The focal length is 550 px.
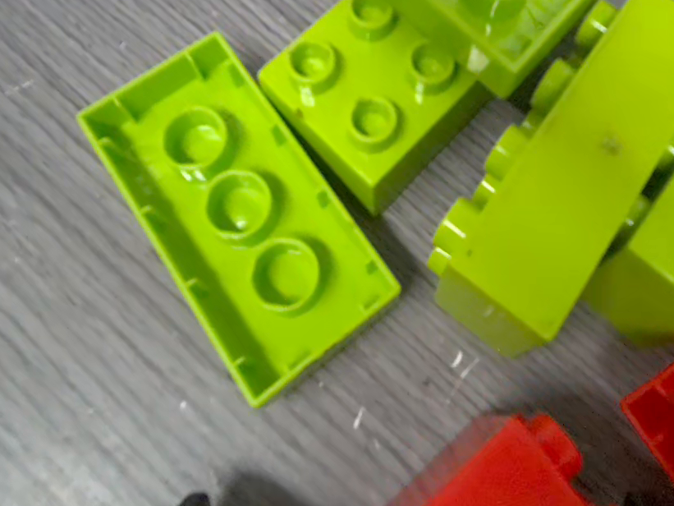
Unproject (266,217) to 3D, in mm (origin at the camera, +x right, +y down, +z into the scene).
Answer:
(-13, -7, 109)

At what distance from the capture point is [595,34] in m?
0.095

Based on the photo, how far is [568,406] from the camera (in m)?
0.106

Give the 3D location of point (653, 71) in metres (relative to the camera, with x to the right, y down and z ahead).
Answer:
(0.056, -0.030, 0.088)

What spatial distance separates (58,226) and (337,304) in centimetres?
6.1

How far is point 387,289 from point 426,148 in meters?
0.028

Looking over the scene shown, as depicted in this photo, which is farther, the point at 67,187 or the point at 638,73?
the point at 67,187

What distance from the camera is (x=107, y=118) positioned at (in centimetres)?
11.8

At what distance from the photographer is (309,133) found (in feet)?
0.355

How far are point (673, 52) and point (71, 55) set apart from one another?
0.129m

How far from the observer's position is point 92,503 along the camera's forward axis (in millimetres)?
112

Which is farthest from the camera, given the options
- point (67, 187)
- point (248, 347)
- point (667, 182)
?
point (67, 187)

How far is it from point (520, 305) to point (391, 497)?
0.150 feet

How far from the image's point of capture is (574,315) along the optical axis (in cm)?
11.0

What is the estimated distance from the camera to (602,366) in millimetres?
107

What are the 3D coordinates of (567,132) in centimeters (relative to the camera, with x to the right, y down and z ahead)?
(3.9, -1.9, 8.7)

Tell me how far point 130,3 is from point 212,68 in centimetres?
3.2

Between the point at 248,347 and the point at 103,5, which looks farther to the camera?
the point at 103,5

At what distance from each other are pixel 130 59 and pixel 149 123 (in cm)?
2.3

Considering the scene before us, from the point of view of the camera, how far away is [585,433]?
105 millimetres

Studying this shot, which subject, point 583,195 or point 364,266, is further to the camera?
point 364,266

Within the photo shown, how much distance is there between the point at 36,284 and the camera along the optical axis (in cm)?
12.3

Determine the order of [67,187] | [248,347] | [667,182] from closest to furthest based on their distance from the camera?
1. [667,182]
2. [248,347]
3. [67,187]
